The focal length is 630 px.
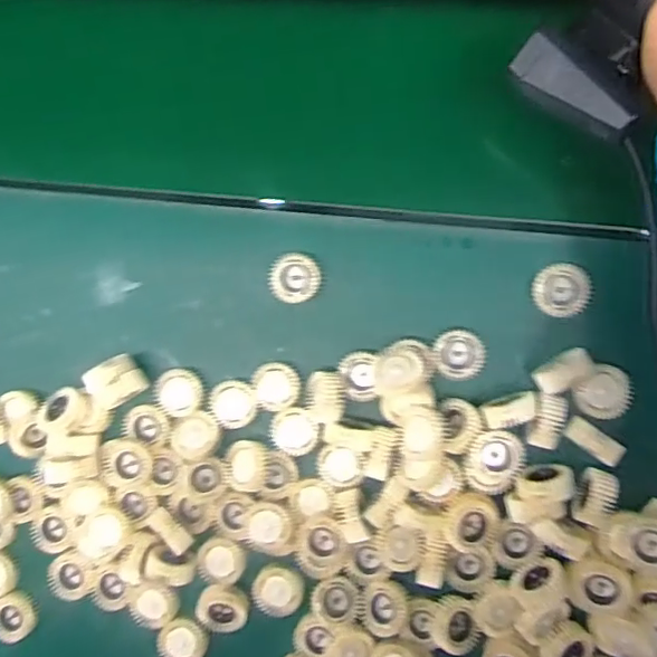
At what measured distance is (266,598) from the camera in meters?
0.402

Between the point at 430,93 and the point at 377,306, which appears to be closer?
the point at 377,306

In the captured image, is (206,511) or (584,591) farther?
(206,511)

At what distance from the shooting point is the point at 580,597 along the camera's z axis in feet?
1.178

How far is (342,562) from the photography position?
1.317 feet

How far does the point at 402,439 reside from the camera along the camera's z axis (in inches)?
14.82

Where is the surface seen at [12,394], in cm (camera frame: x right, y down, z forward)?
(-21.3, 4.5, 42.8)

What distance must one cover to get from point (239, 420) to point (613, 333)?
0.766 ft

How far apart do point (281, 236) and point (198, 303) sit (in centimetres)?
7.0

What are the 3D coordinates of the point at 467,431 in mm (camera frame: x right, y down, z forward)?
(81, 60, 371)

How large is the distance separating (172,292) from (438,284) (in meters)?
0.172

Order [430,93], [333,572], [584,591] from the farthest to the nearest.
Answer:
1. [430,93]
2. [333,572]
3. [584,591]

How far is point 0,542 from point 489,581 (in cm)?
33.1

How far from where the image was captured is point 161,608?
1.381 ft

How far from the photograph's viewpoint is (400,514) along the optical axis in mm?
377

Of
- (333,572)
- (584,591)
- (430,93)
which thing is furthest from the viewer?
(430,93)

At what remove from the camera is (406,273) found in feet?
1.299

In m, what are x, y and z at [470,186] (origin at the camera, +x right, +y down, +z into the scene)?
(0.173, -0.173, 0.769)

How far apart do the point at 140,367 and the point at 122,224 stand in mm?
94

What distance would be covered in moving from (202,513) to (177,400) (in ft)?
0.249

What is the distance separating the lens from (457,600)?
390 mm

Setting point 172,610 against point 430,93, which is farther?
point 430,93

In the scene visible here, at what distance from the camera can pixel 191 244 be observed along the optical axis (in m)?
0.413
